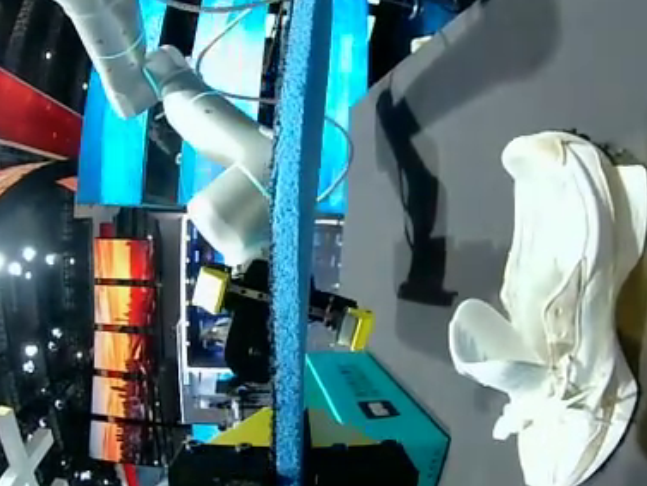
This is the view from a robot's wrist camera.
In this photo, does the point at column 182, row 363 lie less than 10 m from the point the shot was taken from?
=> Yes
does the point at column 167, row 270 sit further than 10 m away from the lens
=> No
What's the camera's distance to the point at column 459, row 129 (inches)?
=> 18.7 in
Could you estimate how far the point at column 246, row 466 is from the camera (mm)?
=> 73 mm
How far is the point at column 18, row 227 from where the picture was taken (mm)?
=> 3930 mm
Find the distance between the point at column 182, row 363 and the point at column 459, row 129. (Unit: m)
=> 6.489 m
